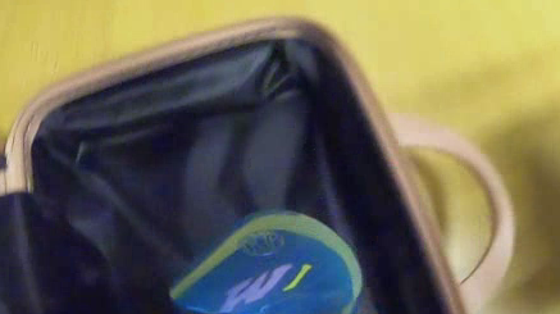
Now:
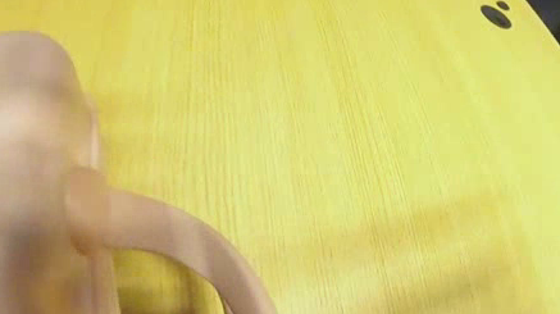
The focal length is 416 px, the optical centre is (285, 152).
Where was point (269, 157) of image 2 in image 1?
[474, 67]
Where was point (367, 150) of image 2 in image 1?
[539, 54]
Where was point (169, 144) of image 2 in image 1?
[390, 65]
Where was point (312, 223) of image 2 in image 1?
[524, 119]
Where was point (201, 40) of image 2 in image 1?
out of view
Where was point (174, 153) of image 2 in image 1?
[398, 73]
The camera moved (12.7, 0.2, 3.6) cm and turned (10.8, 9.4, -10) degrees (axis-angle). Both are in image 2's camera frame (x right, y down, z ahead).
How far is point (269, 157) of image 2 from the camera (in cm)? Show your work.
Match in image 1: (474, 67)
Lens distortion: too large to triangulate
Depth ~ 32.4 cm
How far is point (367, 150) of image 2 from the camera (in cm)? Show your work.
Match in image 1: (539, 54)
Lens distortion: too large to triangulate
Depth ~ 34.9 cm
